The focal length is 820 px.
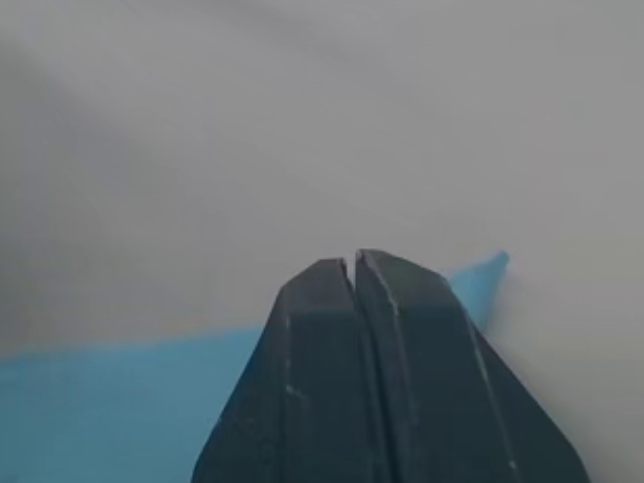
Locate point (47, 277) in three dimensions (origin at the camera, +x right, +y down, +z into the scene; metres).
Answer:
(-0.038, 0.005, 0.113)

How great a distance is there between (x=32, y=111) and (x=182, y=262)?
44 mm

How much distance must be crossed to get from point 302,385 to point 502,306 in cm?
4.4

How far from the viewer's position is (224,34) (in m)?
0.141

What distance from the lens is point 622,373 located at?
100 mm

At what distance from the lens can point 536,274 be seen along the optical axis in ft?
0.354

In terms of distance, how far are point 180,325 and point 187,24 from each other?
0.062 m

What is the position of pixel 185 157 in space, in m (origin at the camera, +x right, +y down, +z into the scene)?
(-0.021, -0.013, 0.125)

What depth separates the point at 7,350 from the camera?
0.349 feet

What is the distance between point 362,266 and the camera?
0.087 meters

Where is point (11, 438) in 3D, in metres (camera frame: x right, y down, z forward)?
(-0.038, 0.024, 0.099)

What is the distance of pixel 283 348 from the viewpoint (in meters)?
0.073

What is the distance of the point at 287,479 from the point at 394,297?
22 millimetres

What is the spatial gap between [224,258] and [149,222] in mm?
14

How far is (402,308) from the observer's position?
0.248 feet

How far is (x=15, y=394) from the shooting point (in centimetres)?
10.2

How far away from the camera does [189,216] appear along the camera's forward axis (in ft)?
0.387
